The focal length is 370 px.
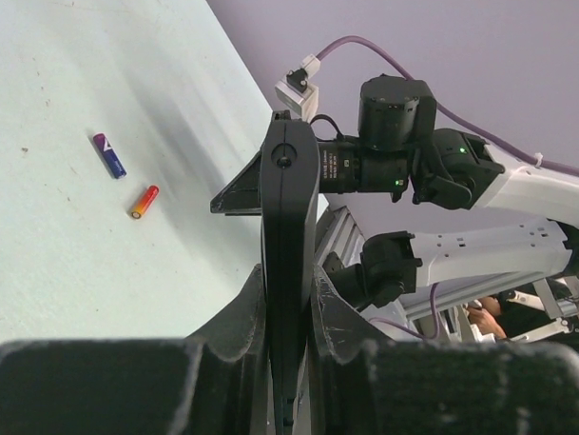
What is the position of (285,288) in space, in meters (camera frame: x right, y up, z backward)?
(-0.001, -0.018, -0.095)

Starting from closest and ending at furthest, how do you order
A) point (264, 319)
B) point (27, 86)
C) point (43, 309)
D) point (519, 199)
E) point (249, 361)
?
1. point (249, 361)
2. point (264, 319)
3. point (43, 309)
4. point (27, 86)
5. point (519, 199)

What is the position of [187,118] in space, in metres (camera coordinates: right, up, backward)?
(-0.133, 0.129, -0.485)

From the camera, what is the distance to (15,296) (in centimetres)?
23.6

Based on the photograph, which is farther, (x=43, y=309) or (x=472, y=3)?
(x=472, y=3)

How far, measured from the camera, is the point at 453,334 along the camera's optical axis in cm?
99.8

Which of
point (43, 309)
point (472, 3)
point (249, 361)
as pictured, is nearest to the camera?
point (249, 361)

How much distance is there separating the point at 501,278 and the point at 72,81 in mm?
820

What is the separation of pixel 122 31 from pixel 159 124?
0.421 feet

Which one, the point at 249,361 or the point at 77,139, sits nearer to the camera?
the point at 249,361

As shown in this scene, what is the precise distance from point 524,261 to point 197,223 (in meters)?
0.416

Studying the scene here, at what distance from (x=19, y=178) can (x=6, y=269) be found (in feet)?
0.234

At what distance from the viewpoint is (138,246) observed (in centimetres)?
33.2

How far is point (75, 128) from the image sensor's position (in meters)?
0.331

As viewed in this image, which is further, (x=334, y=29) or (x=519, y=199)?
(x=334, y=29)

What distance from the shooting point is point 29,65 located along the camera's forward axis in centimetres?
32.1

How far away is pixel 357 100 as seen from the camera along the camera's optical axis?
758 millimetres

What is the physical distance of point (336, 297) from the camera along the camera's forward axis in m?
0.108

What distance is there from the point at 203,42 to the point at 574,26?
0.612 meters

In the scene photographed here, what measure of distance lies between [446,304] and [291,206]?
847 mm

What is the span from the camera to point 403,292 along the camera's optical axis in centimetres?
50.7

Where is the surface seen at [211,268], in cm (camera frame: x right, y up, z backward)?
(-8.4, -5.5, -40.0)

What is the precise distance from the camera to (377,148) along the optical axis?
36.5 centimetres
